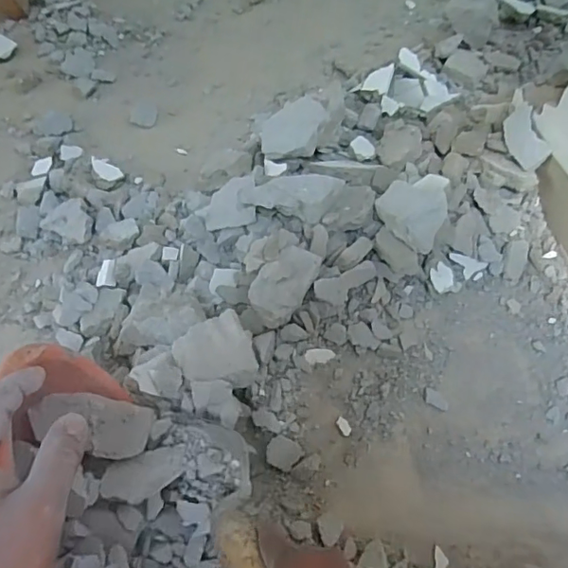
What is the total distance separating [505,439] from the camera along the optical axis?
541 millimetres

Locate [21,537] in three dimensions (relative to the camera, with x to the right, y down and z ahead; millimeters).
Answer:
(-130, 125, 266)

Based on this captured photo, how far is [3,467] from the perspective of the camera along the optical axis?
295mm

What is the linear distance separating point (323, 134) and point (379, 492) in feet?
1.437

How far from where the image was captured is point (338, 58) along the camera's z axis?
0.862 m

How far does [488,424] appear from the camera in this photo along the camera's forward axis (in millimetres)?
551

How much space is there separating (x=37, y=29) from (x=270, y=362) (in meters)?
0.783

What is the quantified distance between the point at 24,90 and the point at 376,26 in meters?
0.595

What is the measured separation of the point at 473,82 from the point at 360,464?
584 mm

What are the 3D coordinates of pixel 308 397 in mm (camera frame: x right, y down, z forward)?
(26, 121, 576)

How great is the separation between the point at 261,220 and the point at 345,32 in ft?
1.462

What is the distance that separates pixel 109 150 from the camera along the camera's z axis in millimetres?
797

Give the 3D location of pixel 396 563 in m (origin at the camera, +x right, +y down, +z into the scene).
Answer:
(0.101, 0.253, 0.485)

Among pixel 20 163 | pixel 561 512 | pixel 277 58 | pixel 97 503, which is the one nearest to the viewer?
pixel 97 503

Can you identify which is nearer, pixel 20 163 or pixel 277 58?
pixel 20 163

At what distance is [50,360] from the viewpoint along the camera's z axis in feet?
1.396

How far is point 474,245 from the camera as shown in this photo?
0.626 meters

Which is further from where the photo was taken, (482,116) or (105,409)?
(482,116)

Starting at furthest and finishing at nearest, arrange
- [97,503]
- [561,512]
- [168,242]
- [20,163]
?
1. [20,163]
2. [168,242]
3. [561,512]
4. [97,503]

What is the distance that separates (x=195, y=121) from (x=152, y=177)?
0.131m

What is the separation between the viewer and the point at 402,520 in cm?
50.7

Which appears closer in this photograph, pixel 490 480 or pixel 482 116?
pixel 490 480

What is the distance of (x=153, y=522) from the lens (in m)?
0.475
